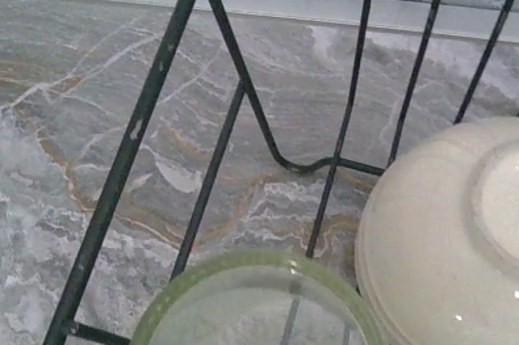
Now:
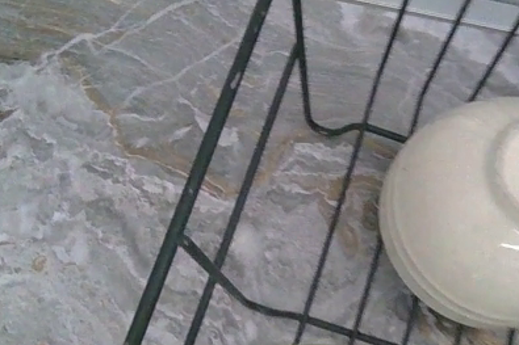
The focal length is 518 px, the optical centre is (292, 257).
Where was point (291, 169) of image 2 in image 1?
[261, 213]
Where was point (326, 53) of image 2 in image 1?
[297, 82]
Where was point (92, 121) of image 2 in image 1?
[47, 175]
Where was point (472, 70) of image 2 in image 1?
[462, 87]
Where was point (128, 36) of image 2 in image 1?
[85, 81]
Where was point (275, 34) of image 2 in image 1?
hidden
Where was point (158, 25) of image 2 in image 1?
[116, 68]
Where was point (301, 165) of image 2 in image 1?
[272, 208]
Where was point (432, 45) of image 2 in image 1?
hidden
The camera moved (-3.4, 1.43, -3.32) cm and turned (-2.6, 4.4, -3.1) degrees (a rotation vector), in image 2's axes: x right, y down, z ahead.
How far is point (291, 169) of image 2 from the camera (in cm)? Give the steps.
Same point in image 1: (261, 213)
Lens distortion: small
With the camera's turn undone = (261, 213) rotated by (2.6, -4.4, 3.1) degrees = (224, 186)
Disparity in x = 224 − 291 = -67 px
Pixels from centre = 224 − 292 = -68 px
Depth = (focal length × move right − pixels from centre × move ahead) / disparity = (518 × (-3.4) − (-68) × (-3.32)) / (-67) = (-1761.2 − 225.76) / (-67) = -1986.96 / (-67) = 29.7 cm
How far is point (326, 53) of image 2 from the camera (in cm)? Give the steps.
Same point in image 1: (297, 82)
Lens distortion: small
With the camera's turn undone = (297, 82) rotated by (2.6, -4.4, 3.1) degrees = (267, 55)
Disparity in x = 267 − 326 = -59 px
Pixels from centre = 267 − 292 = -25 px
Depth = (focal length × move right − pixels from centre × move ahead) / disparity = (518 × (-3.4) − (-25) × (-3.32)) / (-59) = (-1761.2 − 83) / (-59) = -1844.2 / (-59) = 31.3 cm
